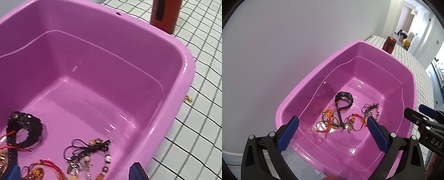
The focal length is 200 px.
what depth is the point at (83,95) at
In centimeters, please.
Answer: 37.7 centimeters
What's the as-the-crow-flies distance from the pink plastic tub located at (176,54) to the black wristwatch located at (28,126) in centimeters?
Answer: 23.6 centimeters
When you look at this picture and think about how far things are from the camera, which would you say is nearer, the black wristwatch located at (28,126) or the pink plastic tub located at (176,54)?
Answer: the pink plastic tub
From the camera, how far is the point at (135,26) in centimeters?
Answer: 22.7 centimeters
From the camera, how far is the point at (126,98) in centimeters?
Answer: 32.7 centimeters
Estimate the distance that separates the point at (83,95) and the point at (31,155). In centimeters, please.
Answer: 15.0 centimeters
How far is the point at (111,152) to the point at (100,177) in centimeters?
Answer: 4.7 centimeters
